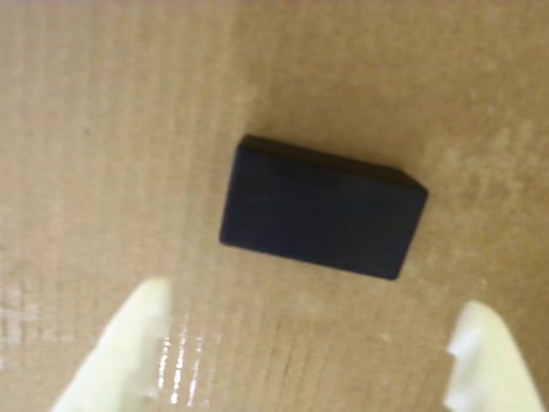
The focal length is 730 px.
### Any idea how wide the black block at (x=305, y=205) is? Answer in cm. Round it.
2 cm

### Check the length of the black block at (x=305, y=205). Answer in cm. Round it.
4 cm

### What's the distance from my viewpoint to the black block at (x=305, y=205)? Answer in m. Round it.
0.14 m

